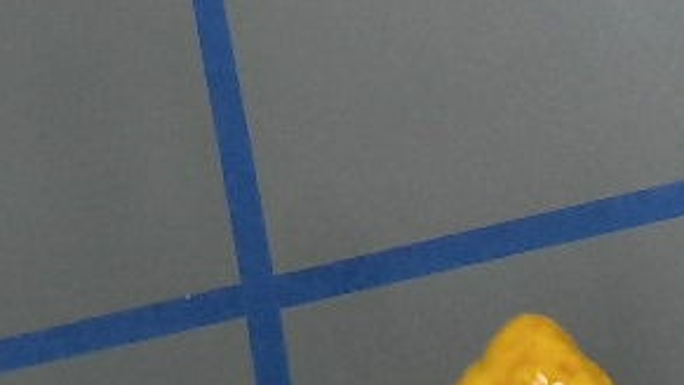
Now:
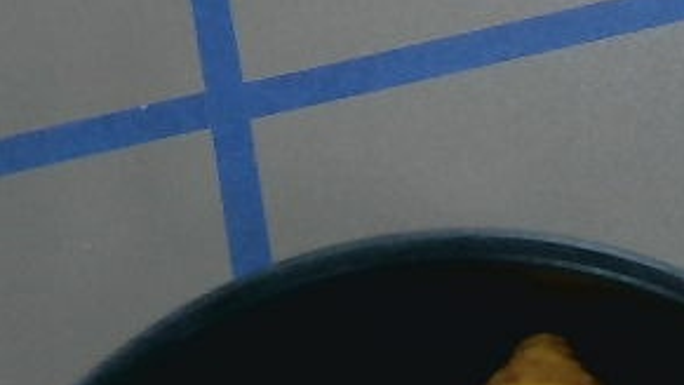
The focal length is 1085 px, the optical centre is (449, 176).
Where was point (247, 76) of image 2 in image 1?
[277, 268]
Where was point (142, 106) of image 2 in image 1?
[187, 296]
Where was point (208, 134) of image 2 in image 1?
[243, 323]
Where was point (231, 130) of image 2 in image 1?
[263, 318]
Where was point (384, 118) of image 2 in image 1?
[398, 309]
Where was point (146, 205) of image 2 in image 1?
out of view
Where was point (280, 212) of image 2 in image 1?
out of view
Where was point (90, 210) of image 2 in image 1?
out of view
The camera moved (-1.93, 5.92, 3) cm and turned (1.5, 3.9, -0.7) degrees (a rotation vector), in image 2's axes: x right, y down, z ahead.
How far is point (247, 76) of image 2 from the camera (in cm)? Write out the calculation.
In image 1: (277, 268)
Lens distortion: small
Without the rotation = (277, 268) rotated by (-1.5, -3.9, 0.7) degrees = (198, 296)
Parallax in y = 296 - 76 = 220 px
Pixels from centre = 296 - 176 = 120 px
Depth = (focal length * move down - pixels from centre * move ahead) / parallax = (1085 * 5.92 - 120 * 3) / 220 = (6423.2 - 360) / 220 = 6063.2 / 220 = 27.6 cm
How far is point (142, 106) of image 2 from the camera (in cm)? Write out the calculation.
In image 1: (187, 296)
Lens distortion: small
Without the rotation = (187, 296) rotated by (-1.5, -3.9, 0.7) degrees = (105, 324)
Parallax in y = 324 - 106 = 218 px
Pixels from centre = 324 - 176 = 148 px
Depth = (focal length * move down - pixels from centre * move ahead) / parallax = (1085 * 5.92 - 148 * 3) / 218 = (6423.2 - 444) / 218 = 5979.2 / 218 = 27.4 cm
